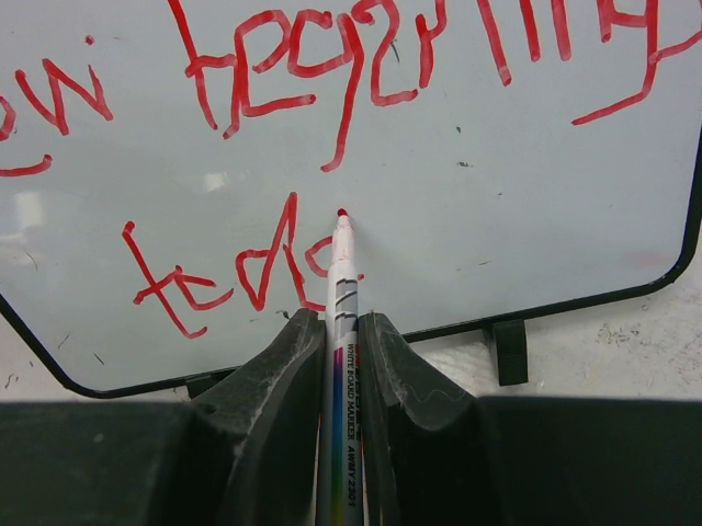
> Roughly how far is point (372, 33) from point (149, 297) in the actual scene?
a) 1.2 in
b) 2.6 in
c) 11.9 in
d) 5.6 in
d
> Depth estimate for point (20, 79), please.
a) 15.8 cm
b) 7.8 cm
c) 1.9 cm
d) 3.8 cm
a
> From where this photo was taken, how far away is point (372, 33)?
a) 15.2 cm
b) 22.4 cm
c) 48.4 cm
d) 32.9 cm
a
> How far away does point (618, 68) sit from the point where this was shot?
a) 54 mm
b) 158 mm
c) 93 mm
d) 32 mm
b
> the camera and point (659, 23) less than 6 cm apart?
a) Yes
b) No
b
